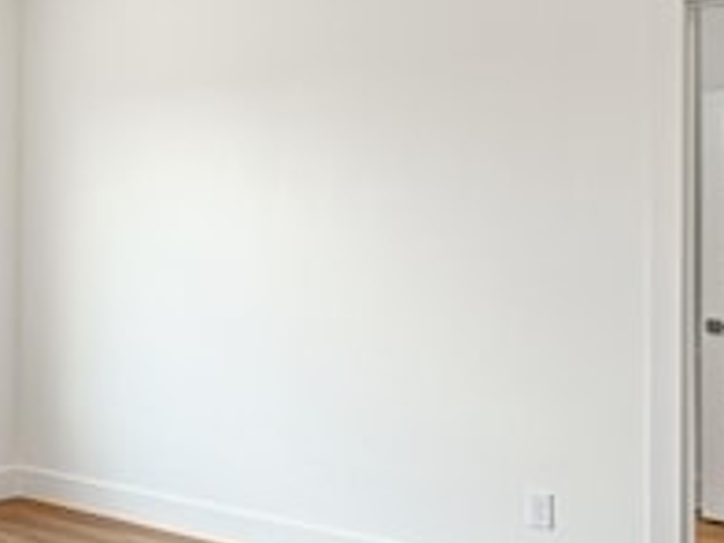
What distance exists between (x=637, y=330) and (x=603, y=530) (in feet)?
2.22

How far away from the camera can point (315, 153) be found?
15.3 feet

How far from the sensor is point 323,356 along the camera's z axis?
466 cm

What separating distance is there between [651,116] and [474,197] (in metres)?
0.66

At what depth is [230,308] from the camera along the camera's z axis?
491 cm

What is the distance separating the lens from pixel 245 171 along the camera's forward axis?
4.87 meters

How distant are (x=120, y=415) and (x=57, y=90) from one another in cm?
165

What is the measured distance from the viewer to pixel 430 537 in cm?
439

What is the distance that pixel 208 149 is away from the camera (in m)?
4.98

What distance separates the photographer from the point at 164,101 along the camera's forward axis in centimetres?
510

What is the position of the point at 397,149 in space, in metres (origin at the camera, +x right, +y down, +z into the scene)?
(0.11, -0.47, 4.48)

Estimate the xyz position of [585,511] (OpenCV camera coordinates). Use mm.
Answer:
(706, 803, 4100)

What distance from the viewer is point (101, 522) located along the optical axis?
5.14 metres

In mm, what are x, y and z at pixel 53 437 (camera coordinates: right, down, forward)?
(-1544, 838, 5497)

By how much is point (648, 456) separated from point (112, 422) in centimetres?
246

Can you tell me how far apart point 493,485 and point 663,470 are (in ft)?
1.94

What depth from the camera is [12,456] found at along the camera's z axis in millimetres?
5597
